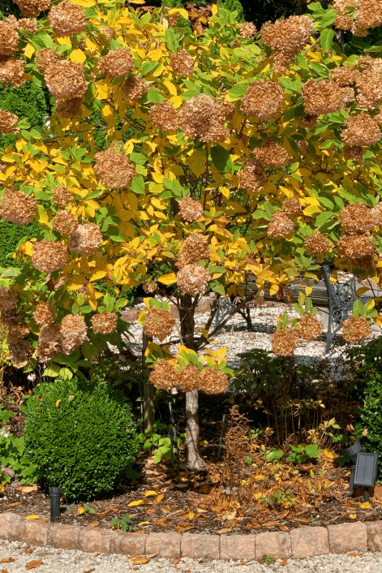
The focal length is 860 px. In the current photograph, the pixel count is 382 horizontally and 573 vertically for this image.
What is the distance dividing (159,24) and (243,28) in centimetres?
46

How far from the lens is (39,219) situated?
150 inches

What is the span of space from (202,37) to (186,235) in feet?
3.93

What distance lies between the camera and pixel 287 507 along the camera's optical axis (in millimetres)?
4198

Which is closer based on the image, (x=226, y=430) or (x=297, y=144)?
(x=297, y=144)

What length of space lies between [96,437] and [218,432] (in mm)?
1149

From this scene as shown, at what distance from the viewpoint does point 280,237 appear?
364 cm

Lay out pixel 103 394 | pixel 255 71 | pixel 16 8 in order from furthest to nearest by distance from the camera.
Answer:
pixel 16 8 > pixel 103 394 > pixel 255 71

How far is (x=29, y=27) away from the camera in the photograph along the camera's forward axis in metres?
3.67

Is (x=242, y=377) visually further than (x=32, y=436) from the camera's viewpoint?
Yes

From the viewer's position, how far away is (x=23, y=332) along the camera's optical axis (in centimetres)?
428

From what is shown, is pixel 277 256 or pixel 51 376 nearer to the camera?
pixel 277 256

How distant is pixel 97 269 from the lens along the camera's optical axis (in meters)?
3.89

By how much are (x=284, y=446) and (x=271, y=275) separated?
1.34m

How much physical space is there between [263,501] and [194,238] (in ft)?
4.83

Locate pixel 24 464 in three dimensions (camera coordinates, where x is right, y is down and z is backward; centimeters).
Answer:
(-88, 94, -465)

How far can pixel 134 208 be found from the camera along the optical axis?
3865mm

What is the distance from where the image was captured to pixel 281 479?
4464 mm

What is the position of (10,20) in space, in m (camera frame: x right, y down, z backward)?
(-0.77, -1.12, -3.63)

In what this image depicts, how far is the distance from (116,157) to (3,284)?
5.48ft

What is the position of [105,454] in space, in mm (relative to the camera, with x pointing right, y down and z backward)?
(-419, 821, -4287)

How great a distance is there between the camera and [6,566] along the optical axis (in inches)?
154

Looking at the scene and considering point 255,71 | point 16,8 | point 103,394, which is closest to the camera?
point 255,71
